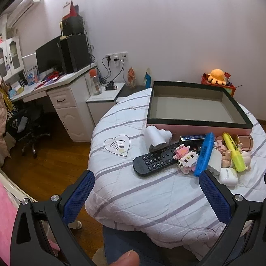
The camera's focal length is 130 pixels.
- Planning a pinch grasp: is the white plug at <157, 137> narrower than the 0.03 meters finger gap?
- no
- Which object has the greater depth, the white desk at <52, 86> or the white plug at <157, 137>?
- the white desk
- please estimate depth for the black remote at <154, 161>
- about 241 millimeters
